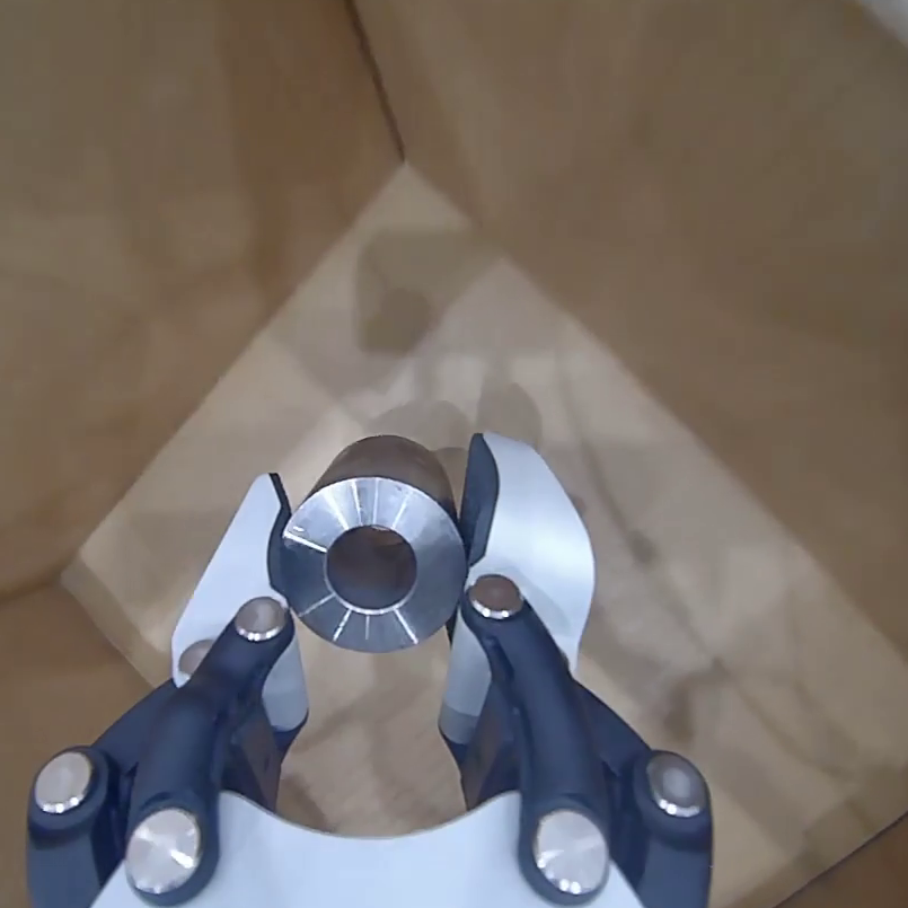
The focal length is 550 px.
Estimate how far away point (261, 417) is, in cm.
20.9
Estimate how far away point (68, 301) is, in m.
0.122
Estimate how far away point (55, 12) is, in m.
0.076
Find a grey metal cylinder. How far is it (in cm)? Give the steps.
Pixel: (372, 567)
Edge pixels: (282, 565), (457, 528)
Size in pixels = √((457 − 282)² + (565 − 528)²) = 179 px
Real size ≈ 3.3 cm
Depth = focal length × real size ÷ size in pixels = 550 × 3.3 ÷ 179 = 10.1 cm
